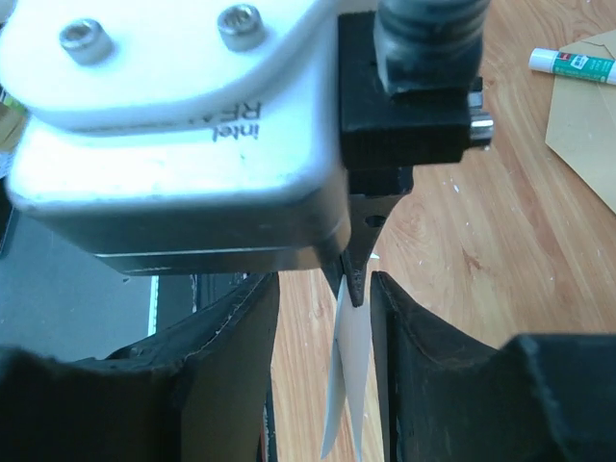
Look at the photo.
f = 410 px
Query: Roughly how far is the spot at (495,300) from the spot at (572,176) in the actual scene? I need it in cm.
Result: Roughly 12.8 centimeters.
Query: For this image, determine the depth of the spot at (567,113). I need it in cm.
Result: Roughly 35.7 centimeters.
Query: What's the camera depth reading for the spot at (314,435)? I need it in cm.
Result: Roughly 34.9 centimeters.
Query: I want to know how far the spot at (564,154) is from the camera. I need it in cm.
Result: Roughly 34.3 centimeters.
Query: How far is the spot at (564,154) located from the spot at (314,435)? I need it in cm.
Result: Roughly 32.5 centimeters.
Query: I'd like the distance from the camera to the spot at (468,195). I need it in cm.
Result: Roughly 37.1 centimeters.
